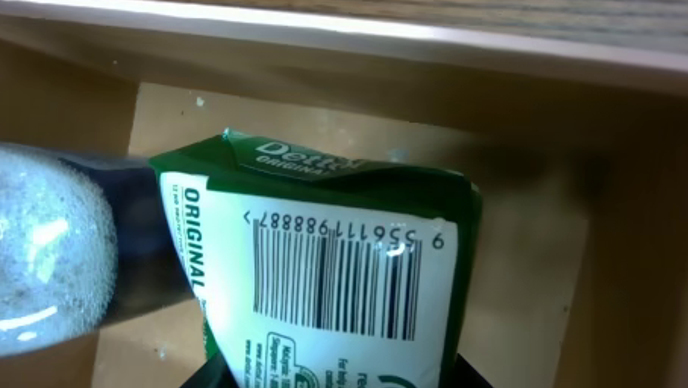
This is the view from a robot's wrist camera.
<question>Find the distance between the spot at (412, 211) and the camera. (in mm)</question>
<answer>The depth is 67 millimeters.</answer>
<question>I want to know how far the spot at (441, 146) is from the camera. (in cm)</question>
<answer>Around 17.5 centimeters.</answer>
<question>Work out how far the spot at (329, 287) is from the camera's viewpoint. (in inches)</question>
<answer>It's roughly 2.8 inches from the lens.</answer>
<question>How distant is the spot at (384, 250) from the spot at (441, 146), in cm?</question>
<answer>Straight line: 11.4 centimeters.</answer>
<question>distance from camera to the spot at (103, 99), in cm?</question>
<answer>It's 19.6 centimeters away.</answer>
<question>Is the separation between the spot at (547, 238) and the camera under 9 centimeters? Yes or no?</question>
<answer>no</answer>
